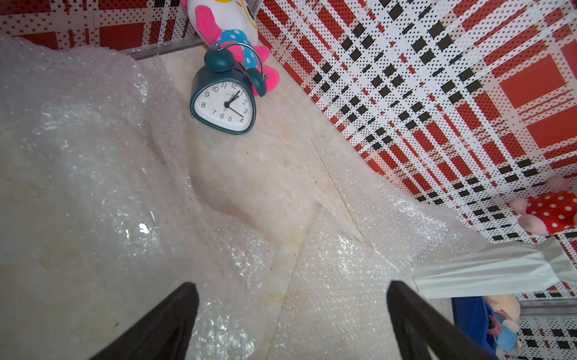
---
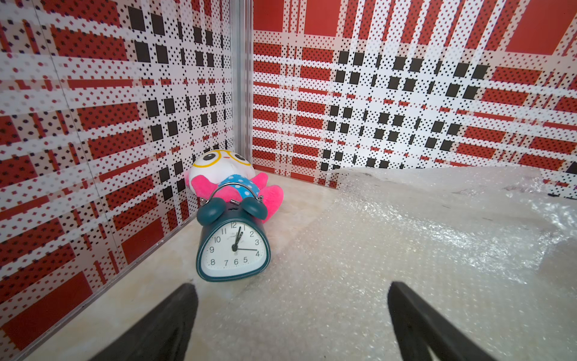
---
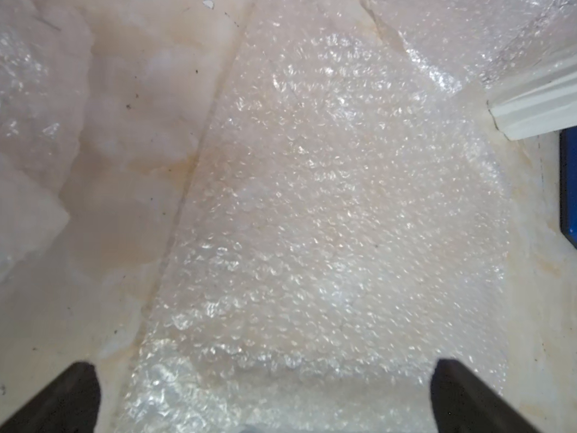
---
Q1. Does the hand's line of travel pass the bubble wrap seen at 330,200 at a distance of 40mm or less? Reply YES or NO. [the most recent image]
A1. NO

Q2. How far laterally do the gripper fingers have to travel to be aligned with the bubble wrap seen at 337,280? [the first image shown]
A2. Probably 75mm to the right.

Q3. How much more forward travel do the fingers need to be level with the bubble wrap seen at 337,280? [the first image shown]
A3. Estimated 158mm.

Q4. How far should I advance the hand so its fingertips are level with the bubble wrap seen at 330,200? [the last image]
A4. 148mm ahead.

